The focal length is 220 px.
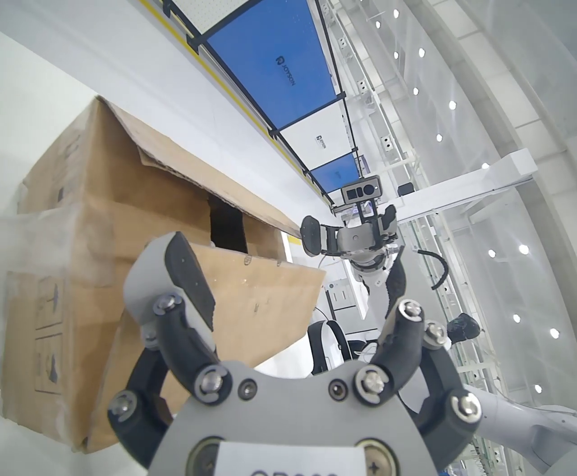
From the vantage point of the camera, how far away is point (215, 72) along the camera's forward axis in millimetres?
2010

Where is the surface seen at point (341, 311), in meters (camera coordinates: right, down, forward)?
(0.668, 1.035, 3.020)

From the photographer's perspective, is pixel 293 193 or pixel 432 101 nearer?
pixel 293 193

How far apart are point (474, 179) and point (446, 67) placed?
3.61m

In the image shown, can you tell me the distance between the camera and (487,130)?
597.1cm

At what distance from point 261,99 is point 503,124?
22.935 ft

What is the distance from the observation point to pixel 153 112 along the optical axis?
1204 mm

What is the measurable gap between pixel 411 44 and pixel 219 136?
8.81m

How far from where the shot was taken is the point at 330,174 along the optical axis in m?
4.34

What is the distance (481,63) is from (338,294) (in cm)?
750.5

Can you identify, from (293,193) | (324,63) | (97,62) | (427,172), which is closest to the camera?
(97,62)

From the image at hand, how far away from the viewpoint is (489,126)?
5872 mm

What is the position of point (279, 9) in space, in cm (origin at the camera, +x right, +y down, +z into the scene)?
(-13.0, -191.0, 167.2)

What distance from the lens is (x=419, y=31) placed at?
20.771 feet

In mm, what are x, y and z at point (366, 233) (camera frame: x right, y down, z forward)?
(105, -6, 315)

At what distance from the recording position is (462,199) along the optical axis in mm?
6047

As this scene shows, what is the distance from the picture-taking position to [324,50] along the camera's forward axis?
2097 millimetres

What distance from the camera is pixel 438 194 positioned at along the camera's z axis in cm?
623.6

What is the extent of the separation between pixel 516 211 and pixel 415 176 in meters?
3.11

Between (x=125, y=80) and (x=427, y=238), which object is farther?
(x=427, y=238)

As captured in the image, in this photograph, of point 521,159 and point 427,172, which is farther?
point 427,172

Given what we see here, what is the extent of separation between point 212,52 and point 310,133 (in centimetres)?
161.7

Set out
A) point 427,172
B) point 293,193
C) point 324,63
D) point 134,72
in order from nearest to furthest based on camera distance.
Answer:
1. point 134,72
2. point 324,63
3. point 293,193
4. point 427,172
